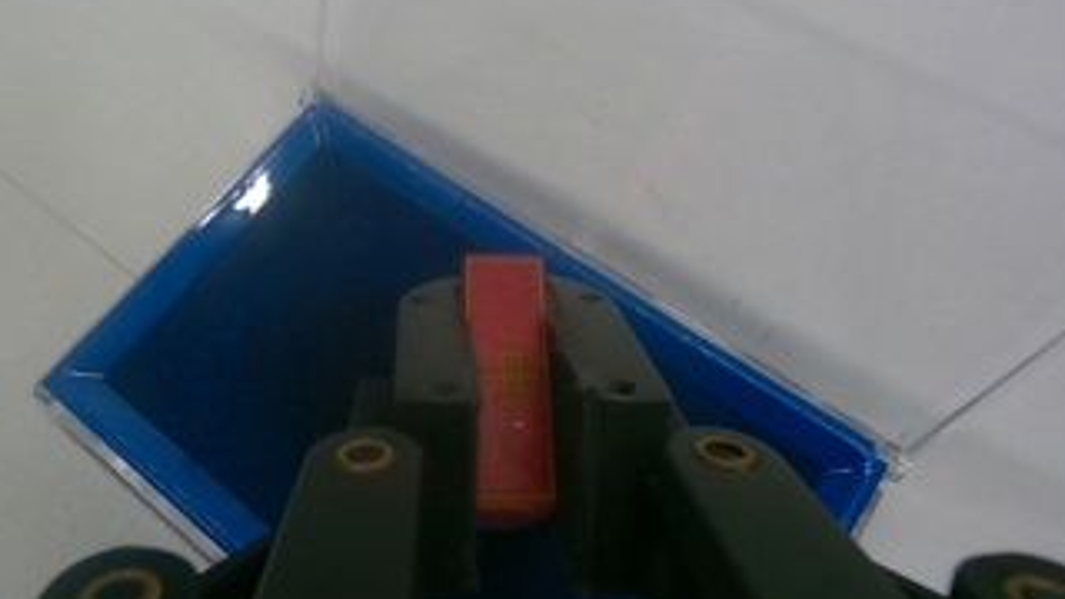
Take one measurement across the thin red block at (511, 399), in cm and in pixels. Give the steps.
True span ≈ 3.6 cm
Edges: (503, 256), (518, 525)
Span in pixels = √((518 − 503)² + (525 − 256)²) = 269 px
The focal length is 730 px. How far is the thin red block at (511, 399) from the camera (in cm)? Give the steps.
Distance = focal length × true span / span in pixels = 730 × 3.6 / 269 = 9.8 cm
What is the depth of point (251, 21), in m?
0.192
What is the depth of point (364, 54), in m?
0.186
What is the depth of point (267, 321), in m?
0.142
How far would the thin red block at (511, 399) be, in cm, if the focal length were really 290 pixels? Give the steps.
Distance = focal length × true span / span in pixels = 290 × 3.6 / 269 = 3.9 cm
